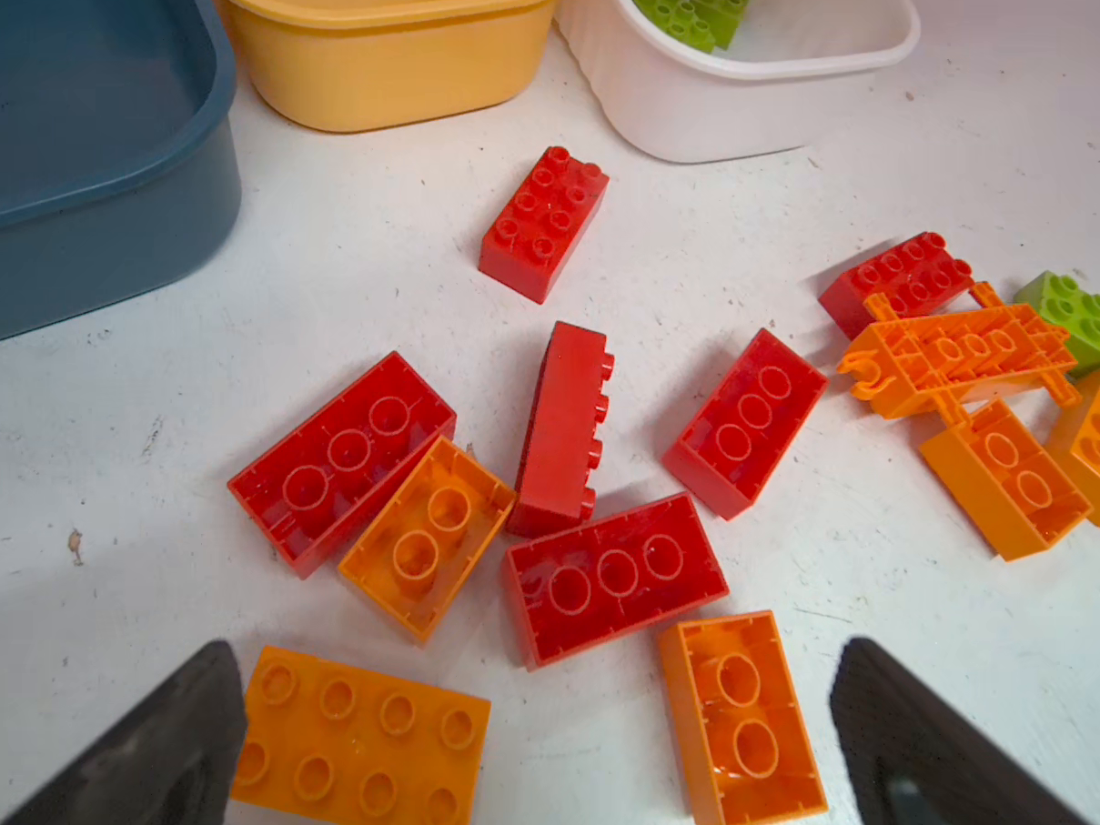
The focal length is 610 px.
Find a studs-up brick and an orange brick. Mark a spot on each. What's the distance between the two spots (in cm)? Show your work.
Studs-up brick: at (365, 748), depth: about 15.8 cm
Orange brick: at (753, 782), depth: about 17.1 cm
Difference in the image plane: about 10.6 cm
Depth difference = 17.1 - 15.8 = 1.3 cm
Total distance = sqrt(difference in the image plane^2 + depth difference^2) = sqrt(10.6^2 + 1.3^2) = 10.7 cm
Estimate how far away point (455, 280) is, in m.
0.26
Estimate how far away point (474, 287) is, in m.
0.26
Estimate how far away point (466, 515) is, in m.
0.19
